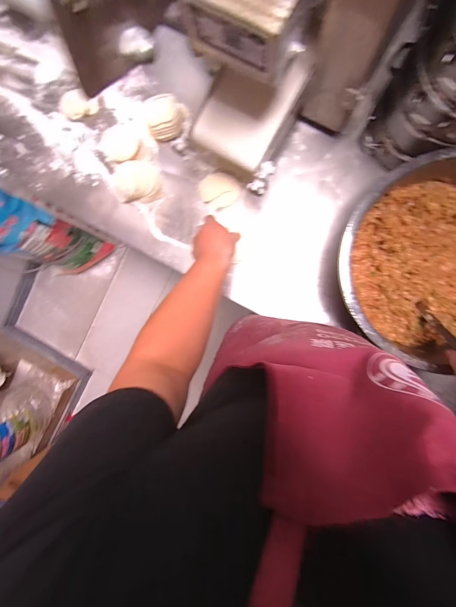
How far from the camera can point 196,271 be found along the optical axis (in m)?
0.41

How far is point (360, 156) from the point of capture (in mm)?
543

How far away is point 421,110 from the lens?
0.38 m

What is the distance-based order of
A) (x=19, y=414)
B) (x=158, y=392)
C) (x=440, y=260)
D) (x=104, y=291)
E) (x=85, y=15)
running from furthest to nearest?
(x=104, y=291) → (x=19, y=414) → (x=440, y=260) → (x=158, y=392) → (x=85, y=15)

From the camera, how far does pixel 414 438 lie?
0.16 m

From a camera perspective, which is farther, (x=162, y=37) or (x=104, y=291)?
(x=104, y=291)

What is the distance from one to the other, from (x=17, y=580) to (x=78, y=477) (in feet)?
0.19

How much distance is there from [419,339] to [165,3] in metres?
0.57

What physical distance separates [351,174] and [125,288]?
1258 millimetres

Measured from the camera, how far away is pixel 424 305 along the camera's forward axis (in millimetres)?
487

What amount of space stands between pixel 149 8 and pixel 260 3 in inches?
10.71

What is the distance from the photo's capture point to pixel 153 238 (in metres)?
0.59

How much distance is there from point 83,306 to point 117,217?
1.09 metres

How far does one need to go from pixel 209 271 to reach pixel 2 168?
0.60 metres

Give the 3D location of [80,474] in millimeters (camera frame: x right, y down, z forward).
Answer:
(-114, 133, 206)

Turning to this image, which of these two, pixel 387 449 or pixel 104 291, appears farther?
pixel 104 291

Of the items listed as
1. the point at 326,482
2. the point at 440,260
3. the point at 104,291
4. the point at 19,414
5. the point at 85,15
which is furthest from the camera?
the point at 104,291

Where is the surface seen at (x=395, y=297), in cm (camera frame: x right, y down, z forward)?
(30.3, -1.1, 48.3)

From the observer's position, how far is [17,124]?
2.002ft

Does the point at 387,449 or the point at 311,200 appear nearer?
the point at 387,449

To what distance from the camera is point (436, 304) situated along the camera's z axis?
0.48 metres

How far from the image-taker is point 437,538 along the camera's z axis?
172 millimetres

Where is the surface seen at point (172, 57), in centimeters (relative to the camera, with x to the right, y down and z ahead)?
(-10.9, -48.6, 52.6)
